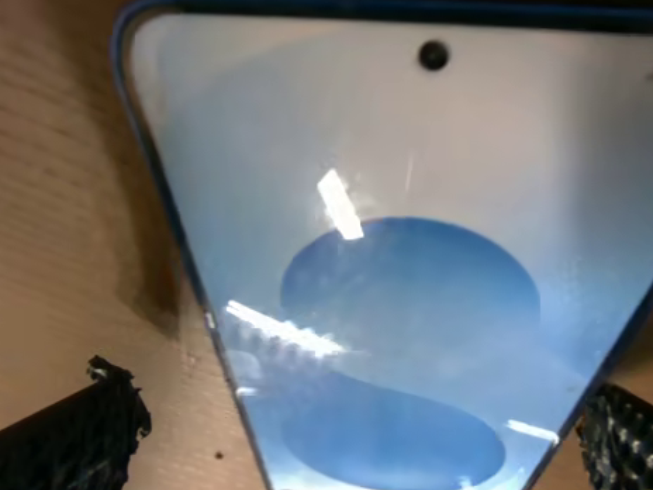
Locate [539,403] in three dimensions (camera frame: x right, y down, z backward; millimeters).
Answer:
(45, 33, -92)

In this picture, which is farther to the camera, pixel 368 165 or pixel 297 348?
pixel 297 348

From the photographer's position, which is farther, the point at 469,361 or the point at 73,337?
the point at 73,337

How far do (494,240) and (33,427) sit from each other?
7.6cm

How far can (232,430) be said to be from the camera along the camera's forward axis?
13.8 centimetres

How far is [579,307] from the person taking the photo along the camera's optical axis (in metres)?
0.073

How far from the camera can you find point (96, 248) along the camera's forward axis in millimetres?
92

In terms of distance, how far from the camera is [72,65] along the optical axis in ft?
0.218

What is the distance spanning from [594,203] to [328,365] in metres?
0.060

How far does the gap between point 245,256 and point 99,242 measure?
0.032 m

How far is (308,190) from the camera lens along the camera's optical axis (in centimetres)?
6.7

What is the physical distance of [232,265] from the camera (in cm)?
8.1

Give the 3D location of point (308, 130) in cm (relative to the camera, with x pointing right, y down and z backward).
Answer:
(-0.2, -1.5, -6.0)

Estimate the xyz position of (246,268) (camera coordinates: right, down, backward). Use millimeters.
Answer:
(-14, 4, -80)

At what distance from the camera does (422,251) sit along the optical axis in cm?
7.0

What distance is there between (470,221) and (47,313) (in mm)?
98

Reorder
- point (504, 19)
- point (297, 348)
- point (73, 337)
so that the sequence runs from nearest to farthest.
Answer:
point (504, 19)
point (297, 348)
point (73, 337)

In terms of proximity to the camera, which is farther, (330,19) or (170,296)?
(170,296)

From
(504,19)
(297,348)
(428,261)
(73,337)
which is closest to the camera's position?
(504,19)

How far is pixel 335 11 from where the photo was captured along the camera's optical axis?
0.052 metres

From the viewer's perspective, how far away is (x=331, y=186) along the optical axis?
0.065 m

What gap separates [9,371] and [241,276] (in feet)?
0.304

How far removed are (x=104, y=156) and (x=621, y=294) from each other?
8.6 cm
